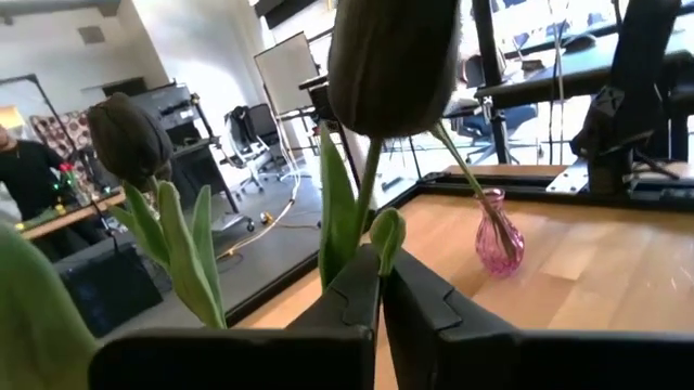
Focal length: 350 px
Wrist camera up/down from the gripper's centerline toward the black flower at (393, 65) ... Up
